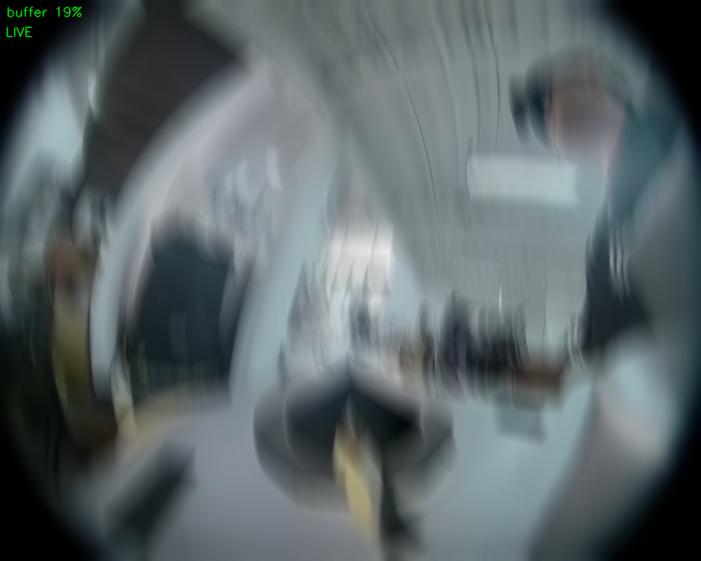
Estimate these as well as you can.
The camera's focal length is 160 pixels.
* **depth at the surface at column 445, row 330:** 0.24 metres
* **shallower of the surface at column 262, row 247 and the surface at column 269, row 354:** the surface at column 269, row 354
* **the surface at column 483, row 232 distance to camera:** 2.33 metres
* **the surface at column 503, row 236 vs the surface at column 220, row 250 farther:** the surface at column 503, row 236
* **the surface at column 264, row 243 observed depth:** 6.45 metres
